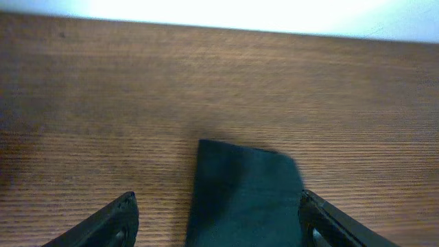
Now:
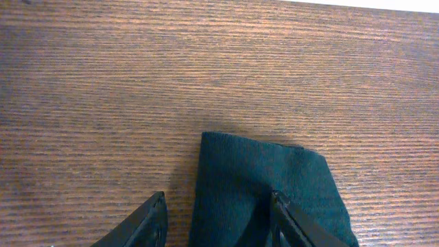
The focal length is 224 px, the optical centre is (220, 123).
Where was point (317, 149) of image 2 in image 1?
[290, 153]
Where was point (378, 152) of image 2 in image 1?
[339, 156]
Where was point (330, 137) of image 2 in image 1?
[301, 143]
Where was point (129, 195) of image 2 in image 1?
[142, 187]
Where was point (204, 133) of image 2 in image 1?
[200, 140]
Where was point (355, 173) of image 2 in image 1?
[320, 172]
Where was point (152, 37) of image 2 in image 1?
[160, 63]
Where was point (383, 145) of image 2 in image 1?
[343, 150]
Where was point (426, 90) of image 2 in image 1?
[381, 105]
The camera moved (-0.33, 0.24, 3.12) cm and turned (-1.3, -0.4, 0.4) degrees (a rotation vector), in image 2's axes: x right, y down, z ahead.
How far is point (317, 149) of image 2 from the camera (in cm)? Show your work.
Same point in image 1: (290, 153)
Lens distortion: small
Corrected for the turn = (290, 153) rotated by (1.3, 0.4, -0.4) degrees = (292, 147)
Parallax in x = 292 - 317 = -25 px
Pixels from centre = 292 - 220 = 72 px
Depth = (focal length * move right - pixels from centre * move ahead) / parallax = (224 * (-0.33) - 72 * 3.12) / (-25) = (-73.92 - 224.64) / (-25) = -298.56 / (-25) = 11.9 cm
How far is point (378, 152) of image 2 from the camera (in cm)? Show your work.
Same point in image 1: (339, 156)
Lens distortion: small
Corrected for the turn = (339, 156) rotated by (1.3, 0.4, -0.4) degrees = (341, 150)
Parallax in x = 341 - 378 = -37 px
Pixels from centre = 341 - 220 = 121 px
Depth = (focal length * move right - pixels from centre * move ahead) / parallax = (224 * (-0.33) - 121 * 3.12) / (-37) = (-73.92 - 377.52) / (-37) = -451.44 / (-37) = 12.2 cm
